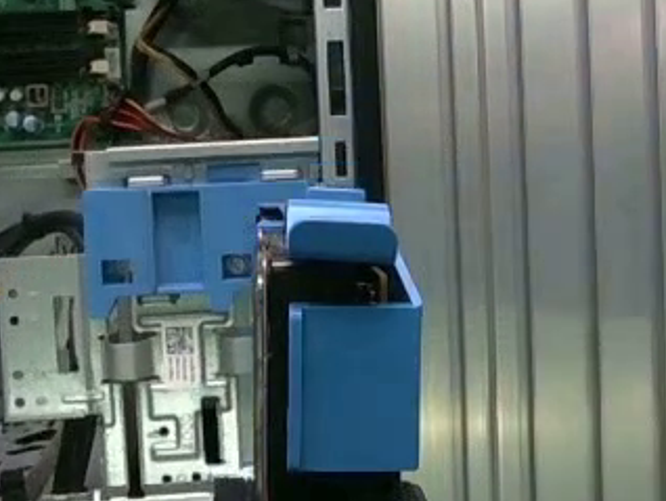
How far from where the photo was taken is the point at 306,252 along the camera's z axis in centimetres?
12.9

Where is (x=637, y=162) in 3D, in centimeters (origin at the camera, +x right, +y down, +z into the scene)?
(17.5, -5.1, 48.8)

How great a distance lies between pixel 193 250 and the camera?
0.296 metres

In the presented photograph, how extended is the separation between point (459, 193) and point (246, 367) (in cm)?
21.9

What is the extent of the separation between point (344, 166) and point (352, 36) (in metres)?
0.046

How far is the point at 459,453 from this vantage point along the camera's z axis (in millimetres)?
493

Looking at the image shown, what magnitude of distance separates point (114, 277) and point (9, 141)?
179mm

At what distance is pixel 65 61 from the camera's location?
1.380 feet

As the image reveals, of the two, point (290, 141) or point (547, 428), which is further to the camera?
point (547, 428)

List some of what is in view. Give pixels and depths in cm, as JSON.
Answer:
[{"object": "disk", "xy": [340, 351], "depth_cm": 12.6}]

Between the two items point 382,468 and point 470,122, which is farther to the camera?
point 470,122

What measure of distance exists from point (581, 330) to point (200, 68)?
0.868ft

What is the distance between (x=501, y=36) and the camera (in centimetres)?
47.2

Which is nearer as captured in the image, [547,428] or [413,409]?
[413,409]

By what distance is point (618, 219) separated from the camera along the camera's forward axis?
0.490 m

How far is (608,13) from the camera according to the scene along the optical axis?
0.478 m

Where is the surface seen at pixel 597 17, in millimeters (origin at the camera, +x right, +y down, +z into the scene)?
(152, -134, 477)

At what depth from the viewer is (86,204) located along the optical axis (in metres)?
0.285
